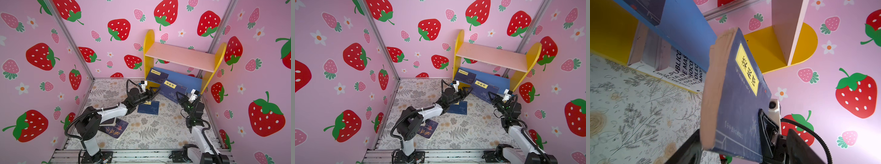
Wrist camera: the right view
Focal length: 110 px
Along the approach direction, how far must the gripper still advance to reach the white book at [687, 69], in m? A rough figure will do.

0.23 m or so.

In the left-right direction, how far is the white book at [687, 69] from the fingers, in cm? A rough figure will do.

About 16 cm to the left.

